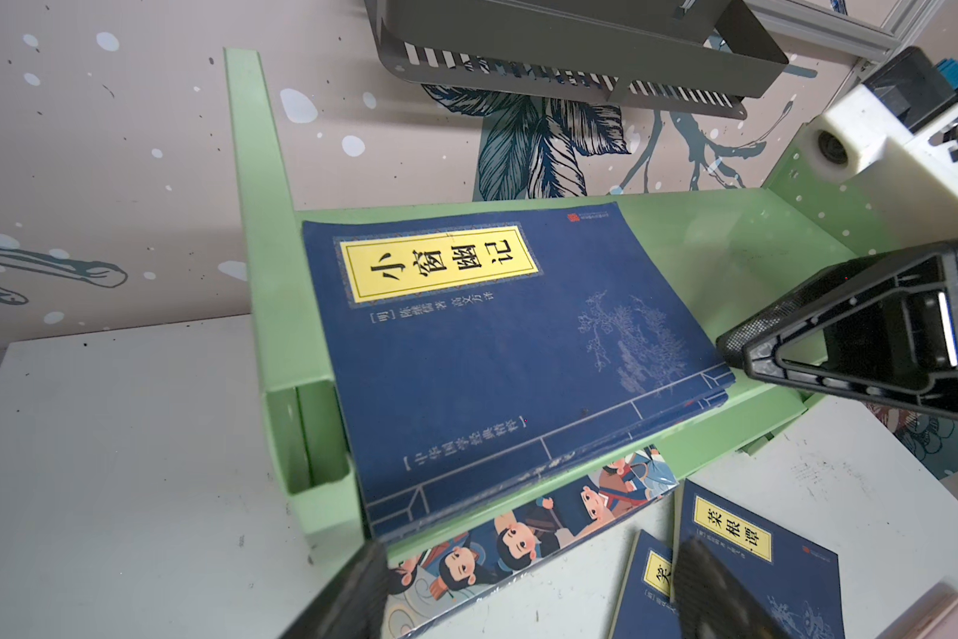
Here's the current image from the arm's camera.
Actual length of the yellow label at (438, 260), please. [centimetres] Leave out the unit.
9.1
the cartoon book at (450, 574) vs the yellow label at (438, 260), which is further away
cartoon book
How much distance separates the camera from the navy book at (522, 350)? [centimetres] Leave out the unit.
18.4
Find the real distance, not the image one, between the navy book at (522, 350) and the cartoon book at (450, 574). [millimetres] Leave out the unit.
156
